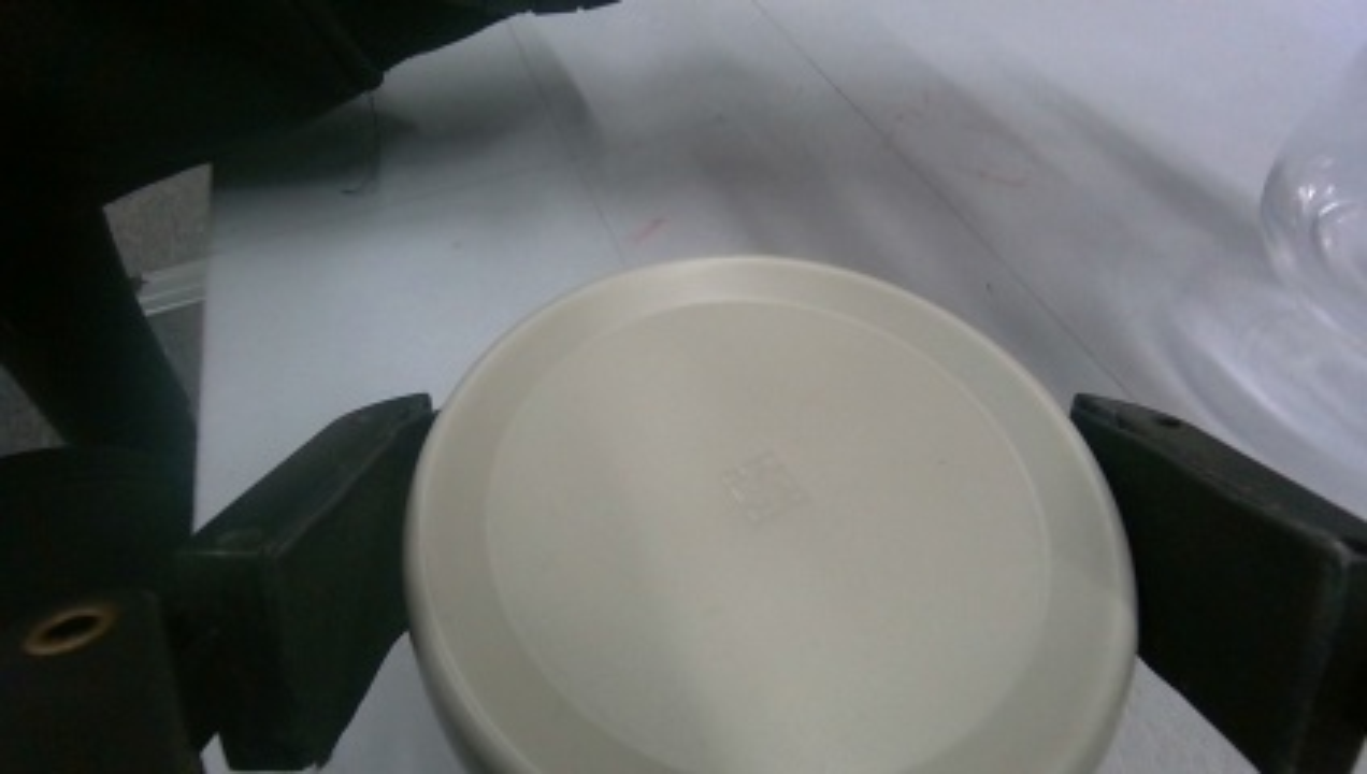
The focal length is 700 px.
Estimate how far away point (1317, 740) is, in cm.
6.2
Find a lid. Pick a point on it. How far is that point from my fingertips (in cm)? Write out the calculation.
Where the fingertips would meet: at (737, 440), depth: about 11.2 cm
Lid: at (772, 559), depth: about 7.4 cm
Ahead = object depth - fingertip depth = 7.4 - 11.2 = -3.8 cm
Right of the fingertips: about 0.1 cm
Down from the fingertips: about 1.0 cm
Straight-line distance = sqrt(ahead^2 + right^2 + down^2) = sqrt((-3.8)^2 + 0.1^2 + 1.0^2) = 3.9 cm
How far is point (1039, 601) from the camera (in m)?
0.072
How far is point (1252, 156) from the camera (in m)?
0.205
